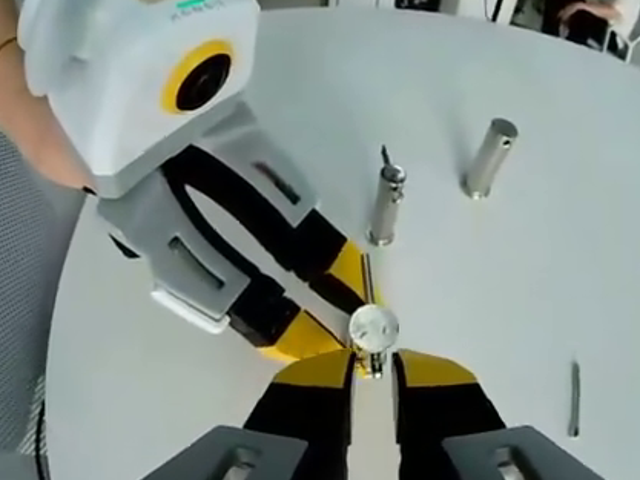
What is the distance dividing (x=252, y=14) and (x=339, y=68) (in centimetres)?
26.4

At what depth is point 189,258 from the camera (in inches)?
4.57

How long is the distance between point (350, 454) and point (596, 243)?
246mm

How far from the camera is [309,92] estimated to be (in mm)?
295

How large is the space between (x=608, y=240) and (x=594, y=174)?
3.23 inches

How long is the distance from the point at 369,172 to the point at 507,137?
106mm

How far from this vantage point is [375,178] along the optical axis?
23.9 cm

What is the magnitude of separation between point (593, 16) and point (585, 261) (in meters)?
2.176

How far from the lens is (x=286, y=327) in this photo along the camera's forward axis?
0.125 meters

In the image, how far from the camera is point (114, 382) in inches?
6.56

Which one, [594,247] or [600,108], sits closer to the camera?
[594,247]

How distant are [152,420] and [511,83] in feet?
1.547

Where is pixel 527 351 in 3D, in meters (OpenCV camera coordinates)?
(0.127, 0.075, 0.167)

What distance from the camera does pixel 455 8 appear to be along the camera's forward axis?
1522 mm

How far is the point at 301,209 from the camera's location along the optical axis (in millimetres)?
148

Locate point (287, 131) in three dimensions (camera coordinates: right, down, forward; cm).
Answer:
(-2.9, -9.2, 26.8)

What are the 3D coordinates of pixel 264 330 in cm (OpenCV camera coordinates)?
(-2.2, 3.5, 12.1)

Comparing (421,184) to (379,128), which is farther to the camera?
(379,128)

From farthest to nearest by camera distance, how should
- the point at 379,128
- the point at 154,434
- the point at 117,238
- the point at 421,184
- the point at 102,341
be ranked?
the point at 379,128, the point at 421,184, the point at 102,341, the point at 154,434, the point at 117,238

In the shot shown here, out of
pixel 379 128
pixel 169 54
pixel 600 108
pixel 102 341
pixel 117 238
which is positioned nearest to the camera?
pixel 169 54

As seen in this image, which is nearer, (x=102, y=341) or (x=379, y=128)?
(x=102, y=341)

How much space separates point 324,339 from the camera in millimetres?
131

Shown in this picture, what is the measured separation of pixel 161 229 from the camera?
0.370 ft
